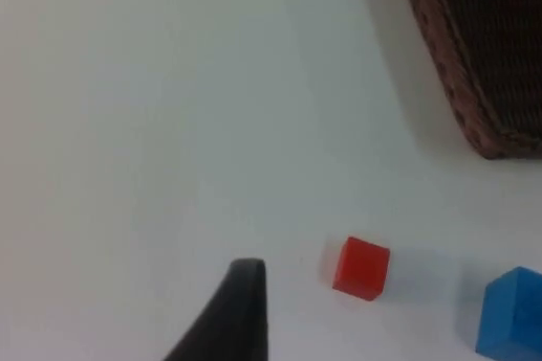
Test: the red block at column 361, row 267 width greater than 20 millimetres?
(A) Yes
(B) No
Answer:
(A)
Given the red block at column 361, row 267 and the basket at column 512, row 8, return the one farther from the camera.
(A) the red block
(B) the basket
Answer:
(B)
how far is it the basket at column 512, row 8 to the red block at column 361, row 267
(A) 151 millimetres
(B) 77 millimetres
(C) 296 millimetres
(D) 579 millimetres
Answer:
(C)
